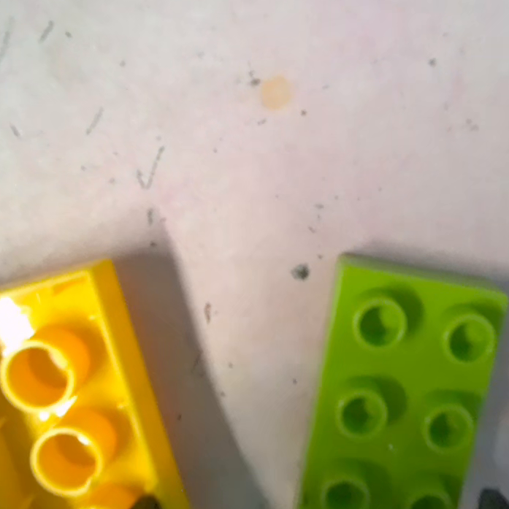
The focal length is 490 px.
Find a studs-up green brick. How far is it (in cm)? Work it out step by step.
Location: (418, 325)
Edges: (313, 422), (471, 453)
Apparent size = sqrt((471 - 313)^2 + (453 - 422)^2) = 161 px
True size ≈ 3.0 cm
Distance = focal length * true size / apparent size = 490 * 3.0 / 161 = 9.1 cm
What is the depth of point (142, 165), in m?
0.094
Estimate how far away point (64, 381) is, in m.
0.092
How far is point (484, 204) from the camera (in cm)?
9.7
